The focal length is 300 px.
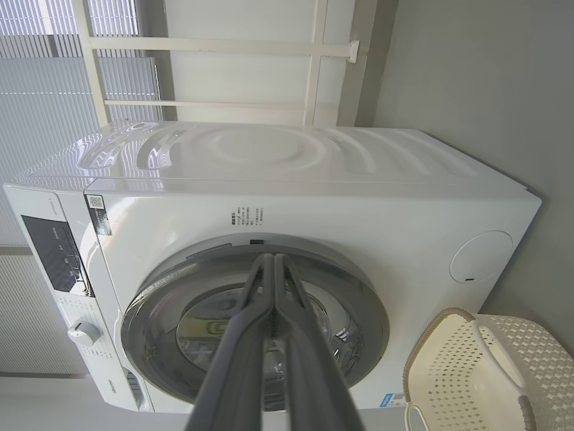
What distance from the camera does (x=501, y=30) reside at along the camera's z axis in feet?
1.730

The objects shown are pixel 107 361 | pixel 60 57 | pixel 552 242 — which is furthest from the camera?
pixel 60 57

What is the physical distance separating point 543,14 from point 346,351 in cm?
61.6

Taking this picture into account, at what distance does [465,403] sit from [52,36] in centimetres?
155.3

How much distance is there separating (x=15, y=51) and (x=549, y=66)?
148.1 centimetres

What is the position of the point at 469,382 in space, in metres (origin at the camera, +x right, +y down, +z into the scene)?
(0.352, 0.324, 0.579)

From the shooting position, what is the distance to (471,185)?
0.451m

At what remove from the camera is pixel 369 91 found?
979 mm

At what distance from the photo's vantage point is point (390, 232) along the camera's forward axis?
1.410ft

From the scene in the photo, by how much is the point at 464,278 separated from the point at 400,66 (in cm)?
66.0

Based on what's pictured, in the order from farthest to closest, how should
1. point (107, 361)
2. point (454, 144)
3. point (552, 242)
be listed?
point (454, 144)
point (107, 361)
point (552, 242)

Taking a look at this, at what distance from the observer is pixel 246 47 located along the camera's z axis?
970mm

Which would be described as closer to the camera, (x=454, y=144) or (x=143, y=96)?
(x=454, y=144)

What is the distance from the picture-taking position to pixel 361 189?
1.363 feet

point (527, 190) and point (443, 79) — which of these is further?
point (443, 79)

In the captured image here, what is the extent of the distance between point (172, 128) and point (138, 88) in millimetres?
600

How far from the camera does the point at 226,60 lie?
1002 millimetres

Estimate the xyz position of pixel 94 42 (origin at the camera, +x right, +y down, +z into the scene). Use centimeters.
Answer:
(-61.3, -55.3, 86.5)

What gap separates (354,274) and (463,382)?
0.389 meters

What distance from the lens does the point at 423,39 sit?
0.761m

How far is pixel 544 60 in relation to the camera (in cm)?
45.3

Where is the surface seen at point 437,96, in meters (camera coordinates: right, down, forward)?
(0.355, -0.283, 0.711)

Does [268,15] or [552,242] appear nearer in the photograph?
[552,242]
